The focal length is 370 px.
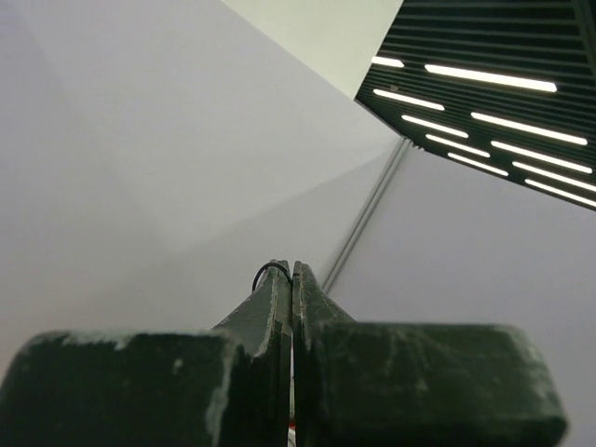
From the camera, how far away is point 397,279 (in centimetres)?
110.7

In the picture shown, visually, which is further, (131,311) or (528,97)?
(528,97)

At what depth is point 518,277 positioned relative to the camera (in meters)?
0.879

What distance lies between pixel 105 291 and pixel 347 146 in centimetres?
73.4

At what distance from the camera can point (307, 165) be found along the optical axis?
3.302ft

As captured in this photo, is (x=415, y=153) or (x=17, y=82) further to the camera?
(x=415, y=153)

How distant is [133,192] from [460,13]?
268.3 cm

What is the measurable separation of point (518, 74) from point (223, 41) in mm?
2983

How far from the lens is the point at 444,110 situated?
13.405 feet

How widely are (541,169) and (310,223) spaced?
3893 millimetres

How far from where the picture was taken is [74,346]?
0.107ft

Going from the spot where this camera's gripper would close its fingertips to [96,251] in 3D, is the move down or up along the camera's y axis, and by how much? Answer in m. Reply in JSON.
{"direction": "down", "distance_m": 0.038}

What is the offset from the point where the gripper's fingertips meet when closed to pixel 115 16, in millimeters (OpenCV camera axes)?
(-308, -372, 463)

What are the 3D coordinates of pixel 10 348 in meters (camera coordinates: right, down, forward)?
(-0.604, 0.258, 0.758)

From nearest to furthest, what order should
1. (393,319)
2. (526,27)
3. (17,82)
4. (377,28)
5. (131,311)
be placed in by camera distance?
(17,82), (131,311), (377,28), (393,319), (526,27)

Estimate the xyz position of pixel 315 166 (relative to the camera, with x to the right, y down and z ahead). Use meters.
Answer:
(0.045, -0.166, 1.024)

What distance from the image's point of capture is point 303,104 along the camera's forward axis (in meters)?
0.908

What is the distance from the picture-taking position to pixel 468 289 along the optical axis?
0.954 meters

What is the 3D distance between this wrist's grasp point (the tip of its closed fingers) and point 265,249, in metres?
0.909

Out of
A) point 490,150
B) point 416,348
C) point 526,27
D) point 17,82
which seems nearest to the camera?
point 416,348

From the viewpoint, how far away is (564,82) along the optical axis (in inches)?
106.00

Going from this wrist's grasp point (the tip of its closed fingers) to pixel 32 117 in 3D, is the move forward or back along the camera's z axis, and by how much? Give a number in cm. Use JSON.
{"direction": "forward", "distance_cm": 46.3}

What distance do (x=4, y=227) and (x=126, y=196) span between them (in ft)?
0.700

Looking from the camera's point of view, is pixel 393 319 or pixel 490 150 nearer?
pixel 393 319

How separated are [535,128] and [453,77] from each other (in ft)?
3.208

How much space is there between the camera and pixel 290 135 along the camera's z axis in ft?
3.042

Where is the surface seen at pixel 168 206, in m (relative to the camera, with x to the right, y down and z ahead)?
(-0.295, -0.043, 0.824)
